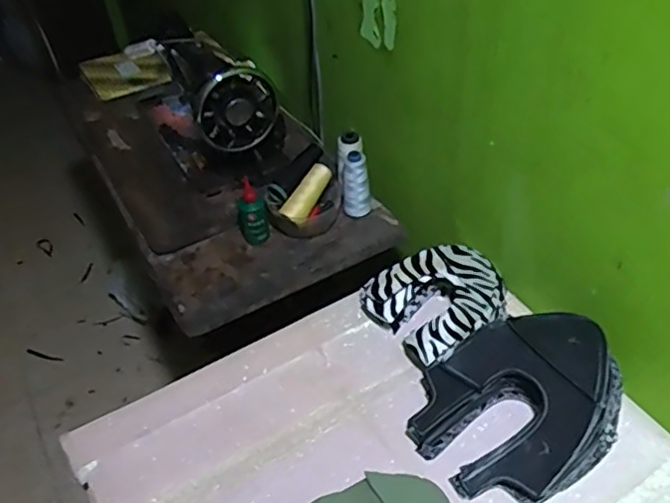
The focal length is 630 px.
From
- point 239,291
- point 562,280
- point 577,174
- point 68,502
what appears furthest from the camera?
point 68,502

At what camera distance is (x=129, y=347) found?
1927 mm

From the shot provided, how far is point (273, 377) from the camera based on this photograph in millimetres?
831

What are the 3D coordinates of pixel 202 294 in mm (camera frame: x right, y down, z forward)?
(-208, 68, 990)

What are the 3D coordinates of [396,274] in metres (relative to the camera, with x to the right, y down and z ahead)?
(0.085, 0.032, 0.865)

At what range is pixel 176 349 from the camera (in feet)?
6.184

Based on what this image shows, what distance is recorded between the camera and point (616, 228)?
68.5cm

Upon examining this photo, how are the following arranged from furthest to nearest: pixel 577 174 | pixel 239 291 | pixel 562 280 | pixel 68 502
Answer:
pixel 68 502 → pixel 239 291 → pixel 562 280 → pixel 577 174

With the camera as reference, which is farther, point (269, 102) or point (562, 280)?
point (269, 102)

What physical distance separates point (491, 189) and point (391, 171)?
0.831ft

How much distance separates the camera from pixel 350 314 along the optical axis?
34.97 inches

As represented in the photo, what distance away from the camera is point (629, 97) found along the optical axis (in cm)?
60.9

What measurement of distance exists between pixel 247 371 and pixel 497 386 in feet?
1.063

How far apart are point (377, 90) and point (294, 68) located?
41.8 cm

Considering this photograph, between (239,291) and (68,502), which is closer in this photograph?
(239,291)

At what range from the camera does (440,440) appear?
0.741 m

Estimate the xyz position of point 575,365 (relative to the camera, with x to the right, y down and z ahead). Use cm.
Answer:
(27.6, 13.0, 70.8)

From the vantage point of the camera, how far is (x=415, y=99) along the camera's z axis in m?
0.975

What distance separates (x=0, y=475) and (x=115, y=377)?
37.3 cm

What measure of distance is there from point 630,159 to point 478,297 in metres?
0.273

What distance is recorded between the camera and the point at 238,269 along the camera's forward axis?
3.324 ft

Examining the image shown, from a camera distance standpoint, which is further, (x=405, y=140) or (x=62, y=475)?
(x=62, y=475)

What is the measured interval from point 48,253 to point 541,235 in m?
2.175
